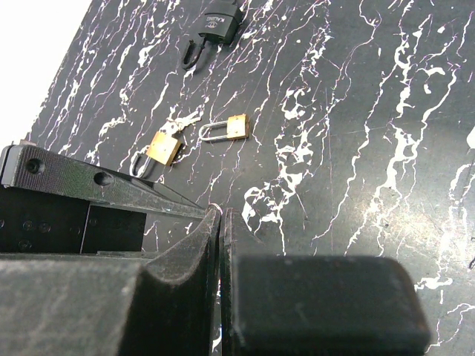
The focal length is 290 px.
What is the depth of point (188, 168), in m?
0.407
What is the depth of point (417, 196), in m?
0.274
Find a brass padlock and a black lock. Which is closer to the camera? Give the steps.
Brass padlock: pixel (238, 129), depth ≈ 37.0 cm
Black lock: pixel (223, 16), depth ≈ 41.4 cm
Compare the depths: 37.0 < 41.4
Closer to the camera: brass padlock
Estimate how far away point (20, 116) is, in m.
0.633
